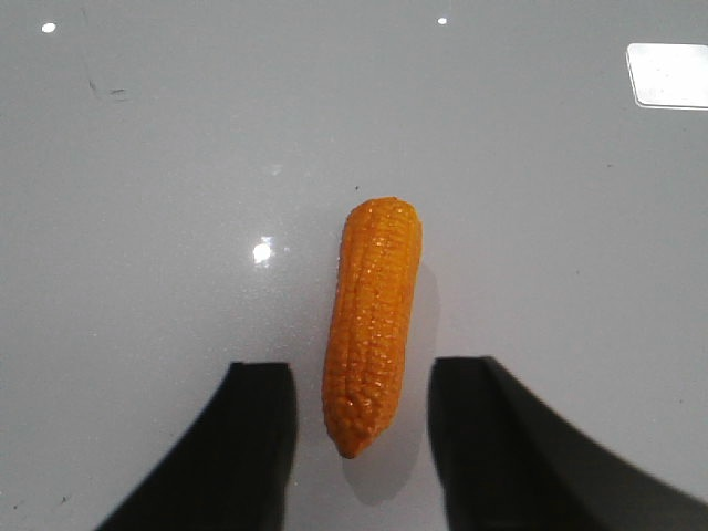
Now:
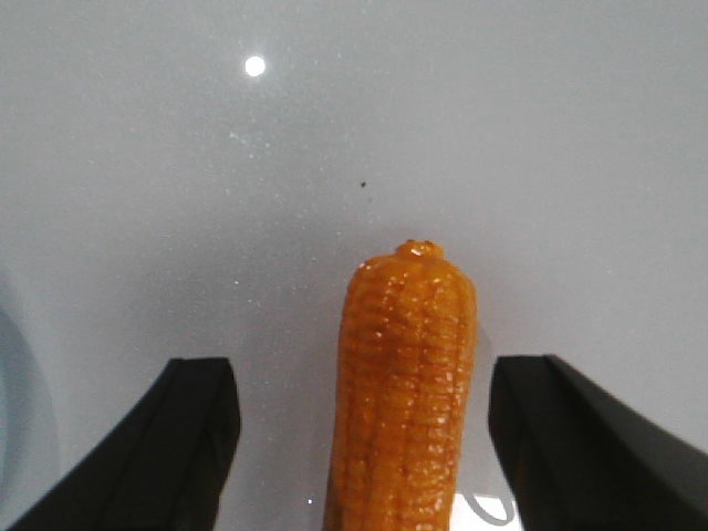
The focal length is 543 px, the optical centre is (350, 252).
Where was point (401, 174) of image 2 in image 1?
[380, 183]
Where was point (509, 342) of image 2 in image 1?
[448, 274]
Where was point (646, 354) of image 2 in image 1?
[536, 281]
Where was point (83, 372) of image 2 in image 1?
[167, 289]
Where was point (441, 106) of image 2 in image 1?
[405, 149]
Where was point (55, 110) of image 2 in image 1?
[167, 148]
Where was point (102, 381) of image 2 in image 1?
[179, 295]
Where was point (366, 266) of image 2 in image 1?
[357, 207]
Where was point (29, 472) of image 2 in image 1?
[122, 350]
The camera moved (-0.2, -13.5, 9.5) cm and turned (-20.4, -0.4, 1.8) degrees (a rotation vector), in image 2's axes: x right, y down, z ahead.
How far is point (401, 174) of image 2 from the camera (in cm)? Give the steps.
Match in image 1: (380, 183)
Lens distortion: small
Without the rotation = (380, 183) rotated by (20.4, 0.4, -1.8) degrees = (382, -34)
Parallax in y = -34 - 174 = -208 px
Pixels from centre = -34 - 252 = -286 px
Depth = (focal length * move down - pixels from centre * move ahead) / parallax = (543 * (-13.5) - (-286) * 9.5) / (-208) = (-7330.5 - (-2717)) / (-208) = -4613.5 / (-208) = 22.2 cm
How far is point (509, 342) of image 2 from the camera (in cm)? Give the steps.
Match in image 1: (448, 274)
Lens distortion: small
Without the rotation = (448, 274) rotated by (20.4, 0.4, -1.8) degrees = (455, 71)
Parallax in y = 71 - 342 = -271 px
Pixels from centre = 71 - 252 = -181 px
Depth = (focal length * move down - pixels from centre * move ahead) / parallax = (543 * (-13.5) - (-181) * 9.5) / (-271) = (-7330.5 - (-1719.5)) / (-271) = -5611 / (-271) = 20.7 cm
